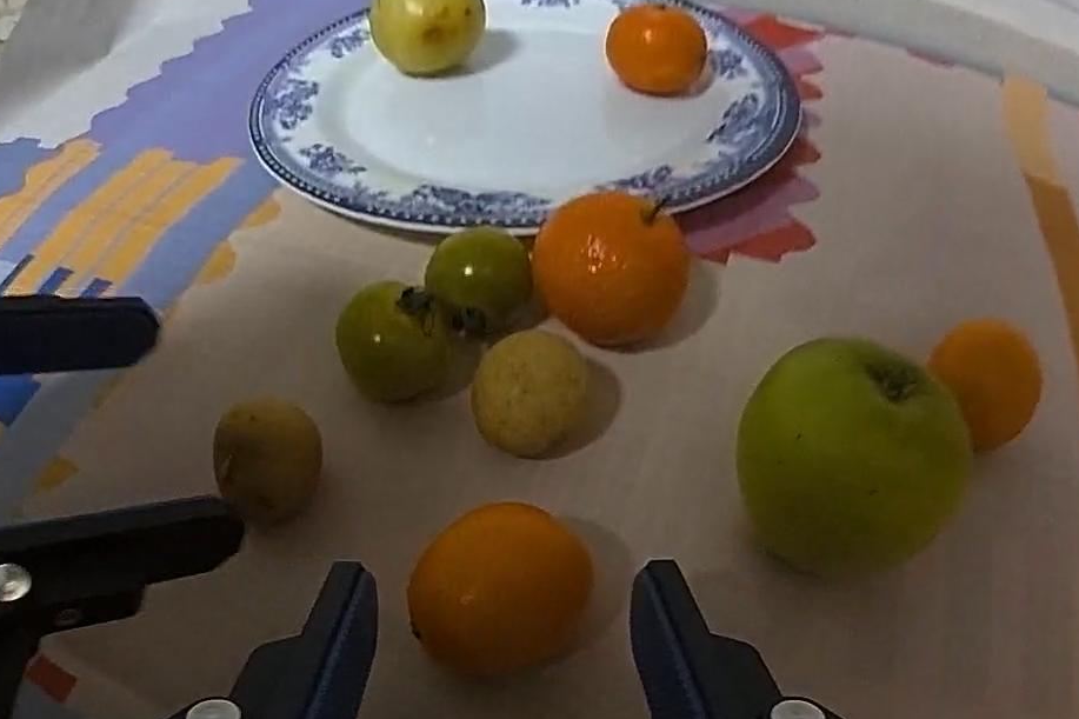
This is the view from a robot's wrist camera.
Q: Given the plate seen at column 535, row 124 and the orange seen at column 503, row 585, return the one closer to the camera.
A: The orange
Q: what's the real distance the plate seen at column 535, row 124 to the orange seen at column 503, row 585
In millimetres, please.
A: Approx. 192 millimeters
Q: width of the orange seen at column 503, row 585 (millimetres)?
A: Approx. 31 millimeters
